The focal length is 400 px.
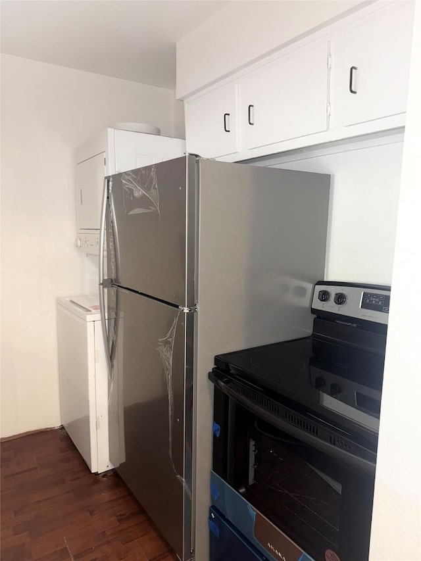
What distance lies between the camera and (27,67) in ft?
8.18

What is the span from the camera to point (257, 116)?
5.63 feet

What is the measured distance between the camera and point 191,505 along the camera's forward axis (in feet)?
5.14

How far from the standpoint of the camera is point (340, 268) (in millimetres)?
1783

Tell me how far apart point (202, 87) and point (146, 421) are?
1604 mm

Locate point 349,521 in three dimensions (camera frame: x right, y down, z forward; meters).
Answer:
(0.36, 0.62, 1.04)

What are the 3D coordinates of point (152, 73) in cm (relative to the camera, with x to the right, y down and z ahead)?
(-39, -137, 268)

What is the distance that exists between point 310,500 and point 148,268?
1.03 meters

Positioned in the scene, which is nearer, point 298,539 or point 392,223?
point 298,539

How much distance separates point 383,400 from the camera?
644 millimetres

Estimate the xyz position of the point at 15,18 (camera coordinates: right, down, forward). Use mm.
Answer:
(-950, -1275, 1970)

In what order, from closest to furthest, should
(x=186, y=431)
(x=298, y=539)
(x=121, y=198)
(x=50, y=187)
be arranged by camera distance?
(x=298, y=539)
(x=186, y=431)
(x=121, y=198)
(x=50, y=187)

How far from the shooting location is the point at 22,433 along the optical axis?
270 cm

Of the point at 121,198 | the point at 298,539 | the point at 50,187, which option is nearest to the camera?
the point at 298,539

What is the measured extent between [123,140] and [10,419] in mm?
1929

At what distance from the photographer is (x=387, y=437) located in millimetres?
630

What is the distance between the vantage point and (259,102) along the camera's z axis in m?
1.70

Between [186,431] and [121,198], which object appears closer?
[186,431]

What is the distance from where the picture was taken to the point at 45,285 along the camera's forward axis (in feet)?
8.82

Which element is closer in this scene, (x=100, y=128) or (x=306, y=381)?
(x=306, y=381)

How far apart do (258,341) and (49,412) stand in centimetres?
185

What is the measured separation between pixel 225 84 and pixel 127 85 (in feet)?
4.09

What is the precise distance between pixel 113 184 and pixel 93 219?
472 mm
